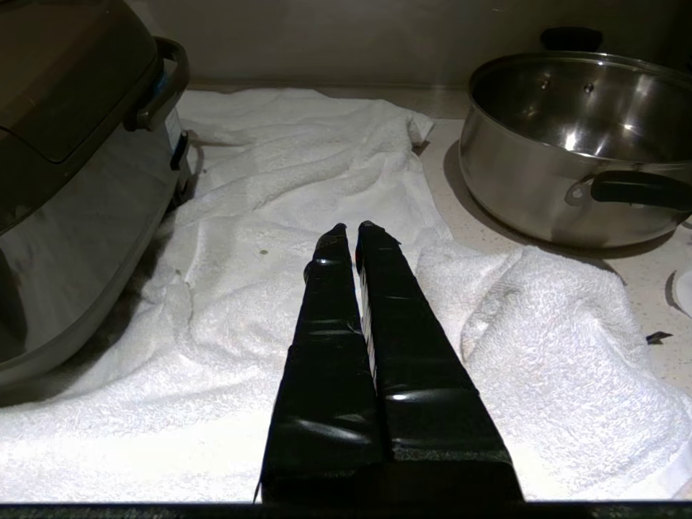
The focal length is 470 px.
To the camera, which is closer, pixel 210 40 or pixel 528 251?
pixel 528 251

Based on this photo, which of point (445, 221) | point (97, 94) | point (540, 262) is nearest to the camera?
point (97, 94)

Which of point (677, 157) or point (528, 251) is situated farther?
point (677, 157)

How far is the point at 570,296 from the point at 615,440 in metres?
0.091

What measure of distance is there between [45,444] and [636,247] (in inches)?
21.62

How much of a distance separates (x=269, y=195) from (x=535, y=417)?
1.081ft

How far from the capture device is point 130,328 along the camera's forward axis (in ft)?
1.208

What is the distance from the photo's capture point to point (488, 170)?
0.456m

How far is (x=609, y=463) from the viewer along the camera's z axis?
0.282m

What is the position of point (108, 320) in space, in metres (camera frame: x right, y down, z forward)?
(-0.200, 0.051, 0.374)

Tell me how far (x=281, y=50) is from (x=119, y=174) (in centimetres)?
40.3

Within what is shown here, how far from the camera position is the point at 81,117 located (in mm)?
287

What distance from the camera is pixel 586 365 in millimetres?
297

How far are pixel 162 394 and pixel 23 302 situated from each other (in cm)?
11.2

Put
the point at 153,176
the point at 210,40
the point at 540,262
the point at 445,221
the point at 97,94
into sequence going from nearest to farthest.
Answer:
1. the point at 97,94
2. the point at 540,262
3. the point at 153,176
4. the point at 445,221
5. the point at 210,40

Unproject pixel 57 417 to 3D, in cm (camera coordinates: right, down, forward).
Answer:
(-20.2, 11.0, 30.9)

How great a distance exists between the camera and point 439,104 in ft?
2.142

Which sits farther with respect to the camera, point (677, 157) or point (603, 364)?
point (677, 157)

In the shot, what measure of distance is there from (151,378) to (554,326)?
0.284 meters

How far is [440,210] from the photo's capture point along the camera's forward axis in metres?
0.501

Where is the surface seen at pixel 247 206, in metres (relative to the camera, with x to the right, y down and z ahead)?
(-0.105, -0.055, 0.478)

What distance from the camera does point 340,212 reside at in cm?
48.7

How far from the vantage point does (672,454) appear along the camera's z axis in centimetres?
28.6
